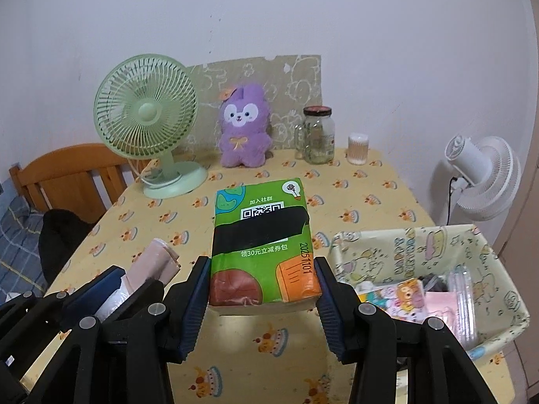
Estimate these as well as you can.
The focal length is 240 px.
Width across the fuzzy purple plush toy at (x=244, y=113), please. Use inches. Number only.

4.7

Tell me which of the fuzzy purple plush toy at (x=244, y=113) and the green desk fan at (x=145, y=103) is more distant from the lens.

fuzzy purple plush toy

